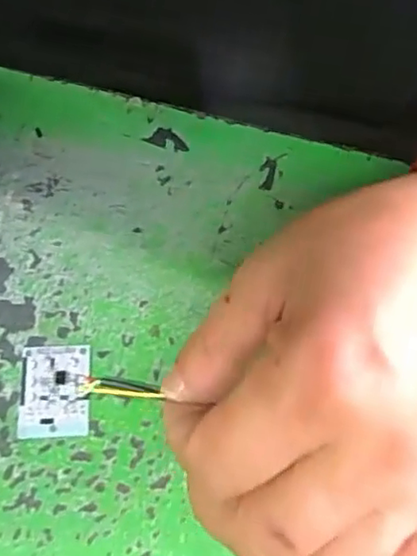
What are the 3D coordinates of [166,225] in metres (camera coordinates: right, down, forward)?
(-0.017, -0.022, 0.247)

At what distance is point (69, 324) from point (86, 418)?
3.6cm

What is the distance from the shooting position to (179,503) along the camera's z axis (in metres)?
0.218

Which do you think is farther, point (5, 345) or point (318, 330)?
point (5, 345)

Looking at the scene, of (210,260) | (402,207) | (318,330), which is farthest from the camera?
(210,260)

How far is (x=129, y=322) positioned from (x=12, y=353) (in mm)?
44

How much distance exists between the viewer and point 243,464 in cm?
15.5

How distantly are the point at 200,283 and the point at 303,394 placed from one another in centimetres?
10.1

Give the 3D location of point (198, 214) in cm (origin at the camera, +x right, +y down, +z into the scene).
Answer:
(-0.4, -2.6, 24.9)

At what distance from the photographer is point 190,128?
0.262 m

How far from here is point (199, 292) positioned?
240 mm

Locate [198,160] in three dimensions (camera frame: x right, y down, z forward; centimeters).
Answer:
(-0.5, -5.0, 25.6)

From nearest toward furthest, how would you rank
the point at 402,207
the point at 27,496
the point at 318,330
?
the point at 318,330, the point at 402,207, the point at 27,496

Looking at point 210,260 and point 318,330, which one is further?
point 210,260

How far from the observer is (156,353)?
232mm

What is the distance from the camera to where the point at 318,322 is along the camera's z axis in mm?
151

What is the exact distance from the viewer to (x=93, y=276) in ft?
0.786

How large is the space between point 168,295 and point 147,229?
0.029m

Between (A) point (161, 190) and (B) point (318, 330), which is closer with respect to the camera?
(B) point (318, 330)

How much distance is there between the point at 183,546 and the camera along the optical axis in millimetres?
214

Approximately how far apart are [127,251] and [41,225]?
0.036 meters

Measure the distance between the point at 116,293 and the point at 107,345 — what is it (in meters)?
0.020

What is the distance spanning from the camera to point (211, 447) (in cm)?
15.8
